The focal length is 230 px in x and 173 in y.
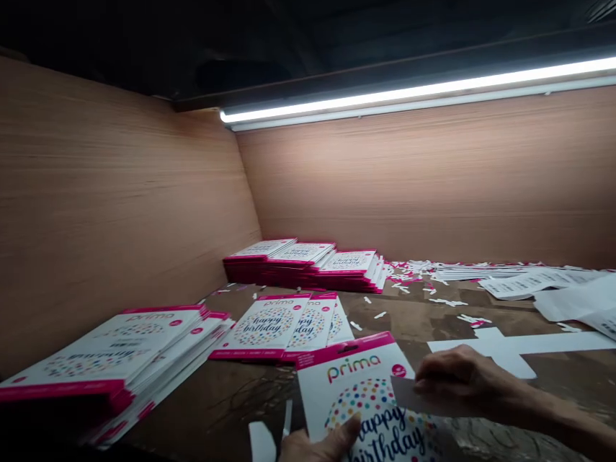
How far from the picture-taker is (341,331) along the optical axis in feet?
1.437

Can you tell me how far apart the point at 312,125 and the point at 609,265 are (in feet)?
3.216

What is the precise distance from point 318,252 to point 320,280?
4.13 inches

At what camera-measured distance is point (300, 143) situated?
63.6 centimetres

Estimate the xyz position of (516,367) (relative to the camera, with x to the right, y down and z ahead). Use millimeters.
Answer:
(298, 261, 287)

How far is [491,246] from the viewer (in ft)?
1.959

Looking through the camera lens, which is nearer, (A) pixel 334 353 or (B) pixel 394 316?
(A) pixel 334 353

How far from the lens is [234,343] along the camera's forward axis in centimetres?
45.7

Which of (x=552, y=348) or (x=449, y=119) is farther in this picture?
(x=449, y=119)

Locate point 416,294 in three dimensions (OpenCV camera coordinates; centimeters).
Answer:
(26.5, 20.7, 52.2)

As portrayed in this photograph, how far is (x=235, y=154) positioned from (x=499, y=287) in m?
0.853

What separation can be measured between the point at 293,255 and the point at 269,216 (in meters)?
0.243

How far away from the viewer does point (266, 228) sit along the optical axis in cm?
85.7

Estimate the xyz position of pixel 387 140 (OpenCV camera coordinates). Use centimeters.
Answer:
(20.7, -31.4, 55.9)

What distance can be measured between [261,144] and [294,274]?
0.501 meters

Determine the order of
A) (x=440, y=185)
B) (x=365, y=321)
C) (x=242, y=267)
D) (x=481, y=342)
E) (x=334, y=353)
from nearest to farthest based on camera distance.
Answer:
(x=334, y=353), (x=481, y=342), (x=365, y=321), (x=440, y=185), (x=242, y=267)

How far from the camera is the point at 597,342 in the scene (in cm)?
30.8

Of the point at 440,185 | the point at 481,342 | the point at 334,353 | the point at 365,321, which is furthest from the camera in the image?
the point at 440,185

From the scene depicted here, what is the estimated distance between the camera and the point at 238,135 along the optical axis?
2.332ft

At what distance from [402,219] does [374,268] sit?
21.5cm

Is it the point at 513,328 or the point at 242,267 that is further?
the point at 242,267

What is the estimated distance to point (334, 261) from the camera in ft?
2.217

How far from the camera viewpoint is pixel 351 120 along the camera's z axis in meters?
0.567
